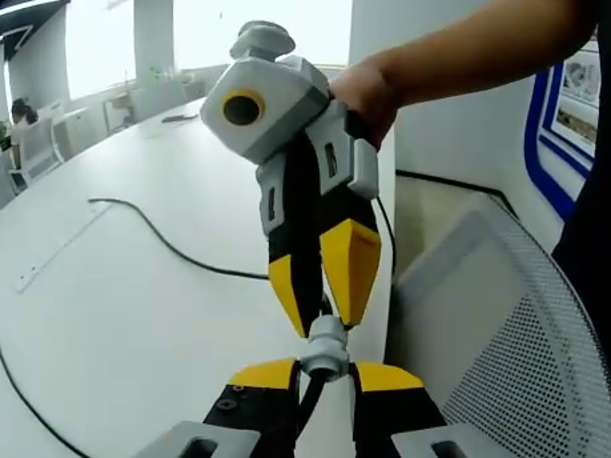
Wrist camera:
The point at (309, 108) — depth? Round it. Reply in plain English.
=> Its depth is about 7in.
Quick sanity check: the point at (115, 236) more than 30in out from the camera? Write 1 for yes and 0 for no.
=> 0
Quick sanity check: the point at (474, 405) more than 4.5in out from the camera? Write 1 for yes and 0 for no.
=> 1
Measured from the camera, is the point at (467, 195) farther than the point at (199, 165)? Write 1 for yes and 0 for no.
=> 1
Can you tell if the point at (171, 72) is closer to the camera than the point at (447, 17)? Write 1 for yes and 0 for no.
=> 0
